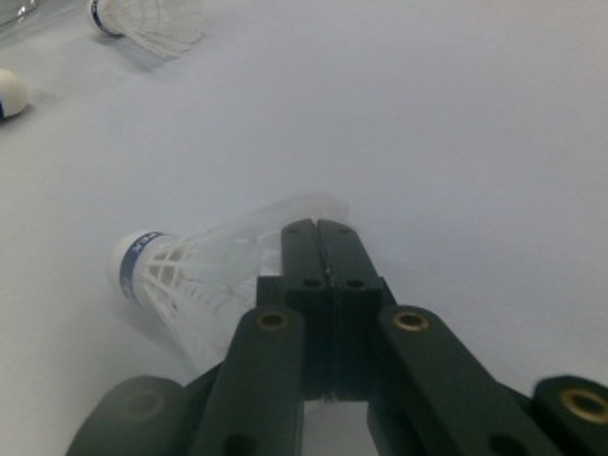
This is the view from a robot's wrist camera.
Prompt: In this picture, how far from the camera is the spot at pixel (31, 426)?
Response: Around 11.5 centimetres.

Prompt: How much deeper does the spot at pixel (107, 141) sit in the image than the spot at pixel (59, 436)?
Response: Approximately 9.3 centimetres.

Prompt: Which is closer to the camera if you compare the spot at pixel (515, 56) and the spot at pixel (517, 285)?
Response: That would be the spot at pixel (517, 285).

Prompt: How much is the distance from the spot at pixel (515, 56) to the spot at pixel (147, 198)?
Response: roughly 22.1 centimetres

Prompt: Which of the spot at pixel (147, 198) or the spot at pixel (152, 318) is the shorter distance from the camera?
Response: The spot at pixel (152, 318) is in front.

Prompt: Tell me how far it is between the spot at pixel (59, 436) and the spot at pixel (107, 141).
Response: Around 14.3 centimetres, point to point.

